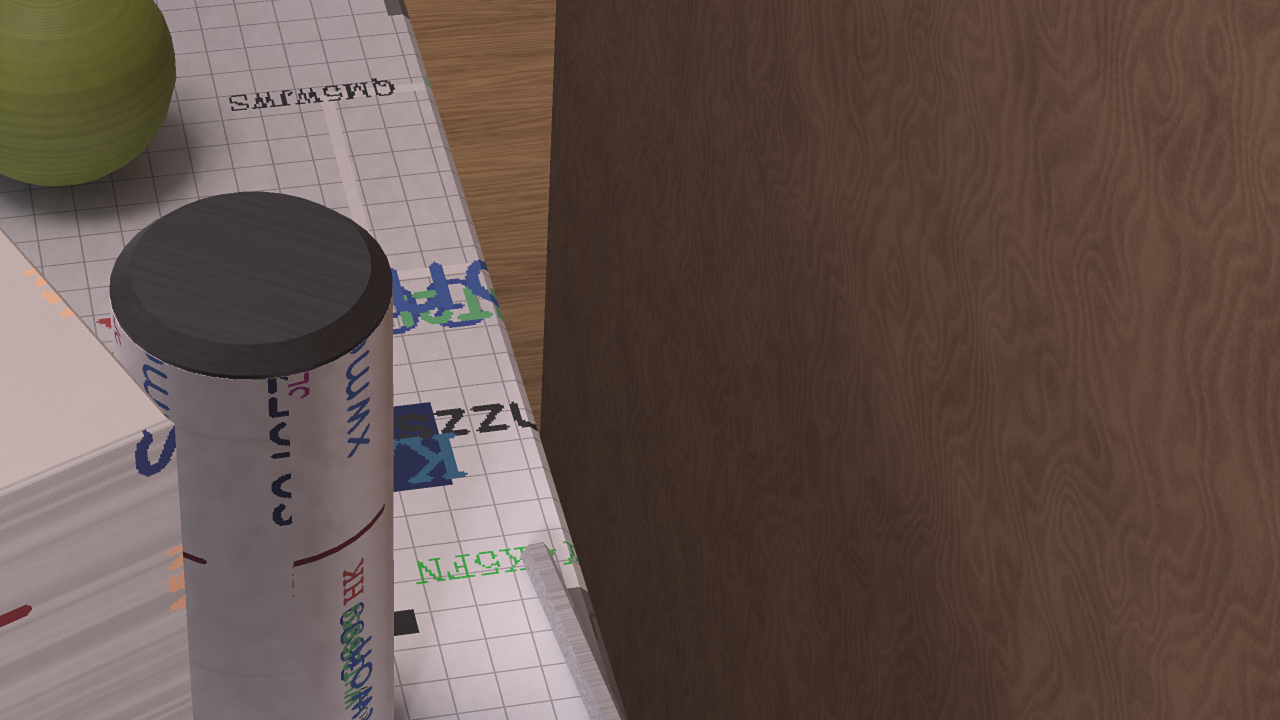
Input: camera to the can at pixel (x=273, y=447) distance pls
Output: Approximately 60.7cm.
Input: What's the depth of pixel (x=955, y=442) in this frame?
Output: Approximately 96.2cm.
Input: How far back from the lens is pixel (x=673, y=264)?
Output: Approximately 130.7cm.
